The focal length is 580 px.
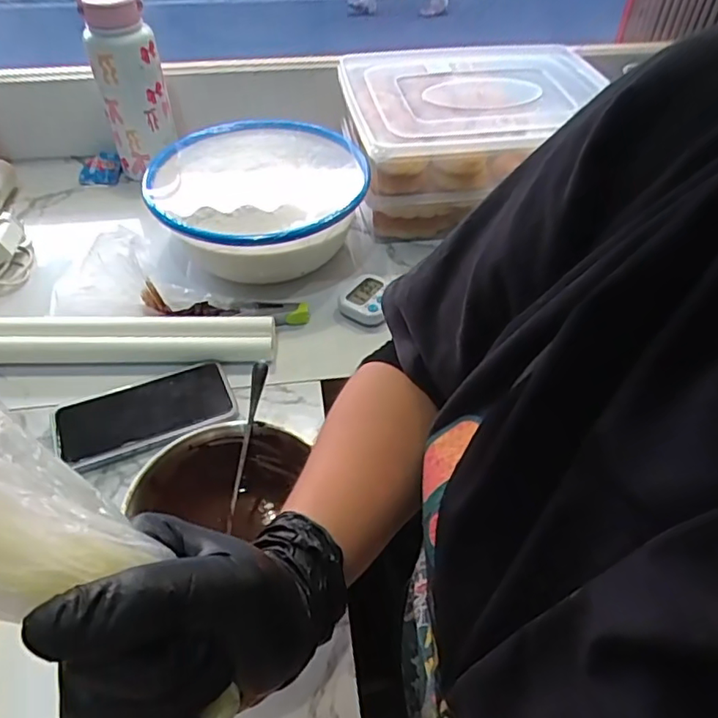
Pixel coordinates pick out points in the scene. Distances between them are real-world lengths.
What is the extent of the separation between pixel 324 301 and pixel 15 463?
1.666 ft

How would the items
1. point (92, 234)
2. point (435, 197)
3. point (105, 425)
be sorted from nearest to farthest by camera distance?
point (105, 425), point (435, 197), point (92, 234)

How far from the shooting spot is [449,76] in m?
0.78

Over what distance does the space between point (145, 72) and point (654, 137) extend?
2.329ft

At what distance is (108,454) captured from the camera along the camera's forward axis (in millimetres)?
521

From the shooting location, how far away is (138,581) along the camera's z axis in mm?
162

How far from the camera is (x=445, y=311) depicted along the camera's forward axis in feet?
1.07

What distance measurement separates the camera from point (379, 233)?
2.419 feet

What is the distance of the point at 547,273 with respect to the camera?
252 mm

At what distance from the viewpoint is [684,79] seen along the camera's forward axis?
0.708 ft

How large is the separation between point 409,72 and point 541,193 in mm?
605

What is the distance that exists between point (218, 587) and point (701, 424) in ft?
0.50

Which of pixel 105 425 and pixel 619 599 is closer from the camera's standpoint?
pixel 619 599

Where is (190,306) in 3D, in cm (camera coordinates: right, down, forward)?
(-18.9, -5.9, 65.0)

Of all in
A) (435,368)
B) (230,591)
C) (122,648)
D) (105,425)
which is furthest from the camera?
(105,425)

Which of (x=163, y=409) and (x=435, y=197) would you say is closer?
(x=163, y=409)

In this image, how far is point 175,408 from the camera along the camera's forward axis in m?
0.55

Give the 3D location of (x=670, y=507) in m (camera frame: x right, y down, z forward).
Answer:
(0.092, 0.044, 0.171)

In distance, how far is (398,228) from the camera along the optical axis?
2.413 ft

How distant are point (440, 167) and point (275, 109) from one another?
0.37m

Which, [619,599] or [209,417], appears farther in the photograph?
[209,417]

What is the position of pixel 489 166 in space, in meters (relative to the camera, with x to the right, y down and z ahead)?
(0.157, -0.233, 0.700)

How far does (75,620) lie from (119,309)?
543mm
